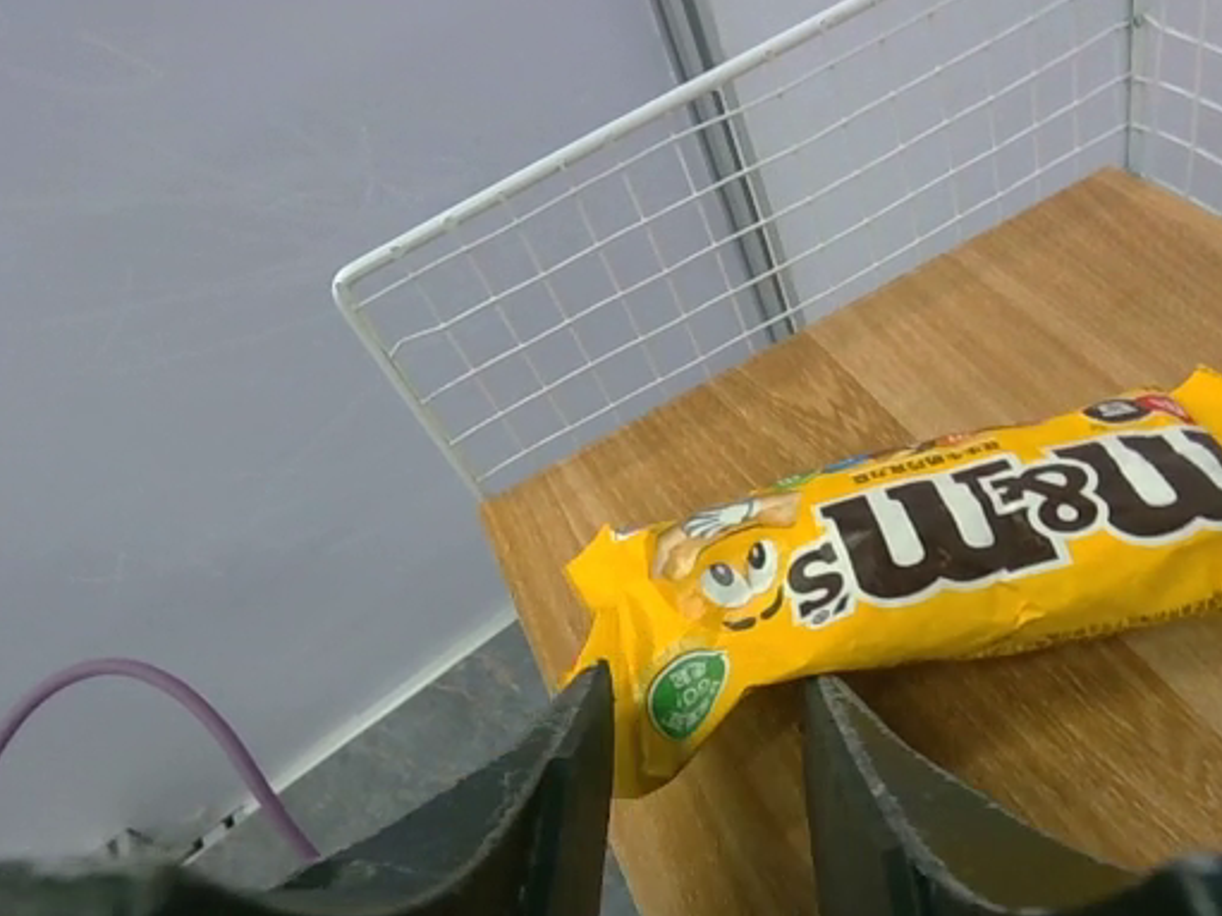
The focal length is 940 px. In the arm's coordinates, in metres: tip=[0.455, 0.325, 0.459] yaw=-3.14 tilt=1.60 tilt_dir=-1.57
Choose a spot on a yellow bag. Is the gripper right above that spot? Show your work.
Yellow bag: at (1137, 510)
Going straight down, the gripper lands at: (708, 692)
Gap right in the picture ≈ 0.069 m
Gap up in the picture ≈ 0.015 m
Picture right, in the arm's axes = (cos(yaw), sin(yaw)) = (cos(-3.14), sin(-3.14)) = (-1.000, -0.002)
Picture up, in the arm's axes = (-sin(yaw), cos(yaw)) = (0.002, -1.000)
Move = gap right * picture right + gap up * picture up = 0.069 * (-1.000, -0.002) + 0.015 * (0.002, -1.000) = (-0.069, -0.015) m
Target = tip + move = (0.455, 0.325) + (-0.069, -0.015) = (0.386, 0.310) m
Length of the move = sqrt((-0.069)^2 + (-0.015)^2) = 0.071 m
Lined up (within 0.02 m)? 0.071 >= 0.02, so no
